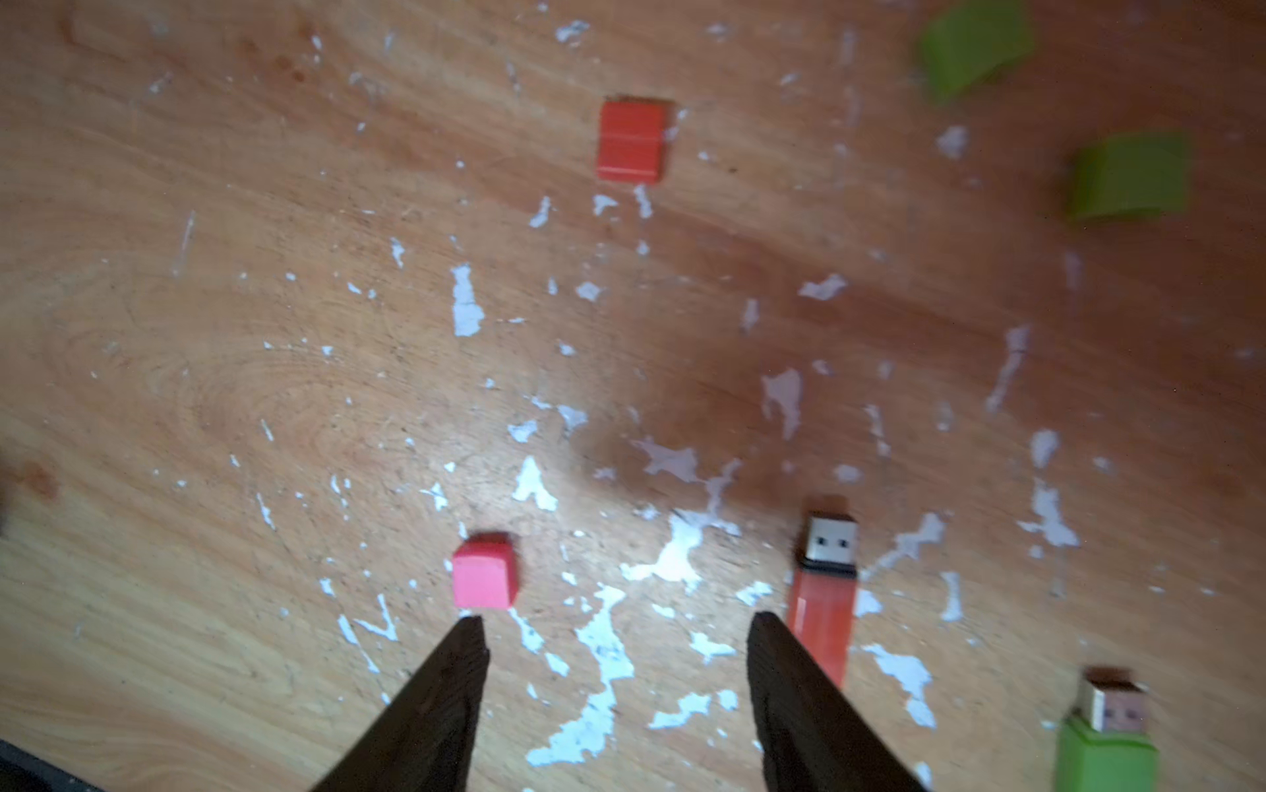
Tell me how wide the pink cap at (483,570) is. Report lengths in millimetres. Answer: 21
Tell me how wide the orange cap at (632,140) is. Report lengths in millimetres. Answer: 17
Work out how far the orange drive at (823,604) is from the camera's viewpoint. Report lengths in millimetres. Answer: 127
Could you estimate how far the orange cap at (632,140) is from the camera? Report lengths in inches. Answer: 4.6
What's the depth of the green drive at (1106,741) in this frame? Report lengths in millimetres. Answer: 126
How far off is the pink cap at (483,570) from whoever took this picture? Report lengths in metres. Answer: 0.137
